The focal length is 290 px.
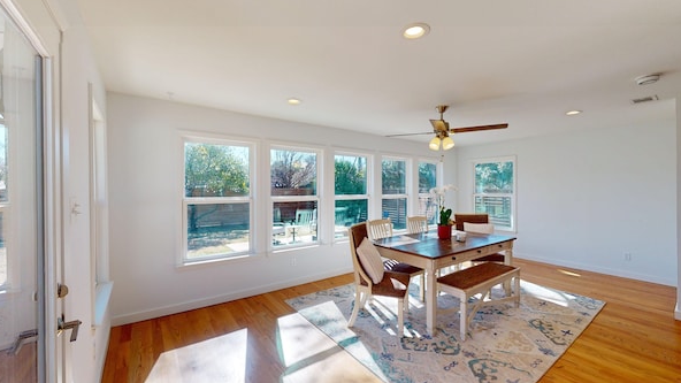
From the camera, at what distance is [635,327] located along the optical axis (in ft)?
9.85

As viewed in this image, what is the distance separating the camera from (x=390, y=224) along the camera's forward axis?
13.7 feet

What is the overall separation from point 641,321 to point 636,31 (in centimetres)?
298

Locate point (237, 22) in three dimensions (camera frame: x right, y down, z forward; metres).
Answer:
(-0.61, -1.00, 1.70)

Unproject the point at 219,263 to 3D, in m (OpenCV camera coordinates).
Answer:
(-1.48, 0.88, 3.55)

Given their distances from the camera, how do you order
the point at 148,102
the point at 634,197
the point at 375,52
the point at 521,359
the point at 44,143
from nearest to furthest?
the point at 44,143, the point at 375,52, the point at 521,359, the point at 148,102, the point at 634,197

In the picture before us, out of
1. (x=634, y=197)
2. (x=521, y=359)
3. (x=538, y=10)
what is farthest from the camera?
(x=634, y=197)

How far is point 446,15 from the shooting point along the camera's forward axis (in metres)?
1.64

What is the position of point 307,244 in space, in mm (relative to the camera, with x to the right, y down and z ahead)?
(-500, 800, 4436)

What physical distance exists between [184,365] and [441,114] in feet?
11.7

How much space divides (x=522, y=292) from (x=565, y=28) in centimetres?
331

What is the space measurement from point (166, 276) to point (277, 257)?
1.35 metres

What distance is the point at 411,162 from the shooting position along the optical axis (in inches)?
230

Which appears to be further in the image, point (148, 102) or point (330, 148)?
point (330, 148)

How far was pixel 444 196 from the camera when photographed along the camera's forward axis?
6381 millimetres

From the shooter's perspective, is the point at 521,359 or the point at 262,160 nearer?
the point at 521,359

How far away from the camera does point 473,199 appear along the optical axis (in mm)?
6541

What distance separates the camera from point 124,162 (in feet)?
9.62

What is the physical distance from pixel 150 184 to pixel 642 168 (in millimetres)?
6630

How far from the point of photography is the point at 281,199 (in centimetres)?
412

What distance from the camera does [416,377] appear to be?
2.22m

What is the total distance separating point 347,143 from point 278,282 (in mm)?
2397

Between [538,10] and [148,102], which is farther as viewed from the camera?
[148,102]
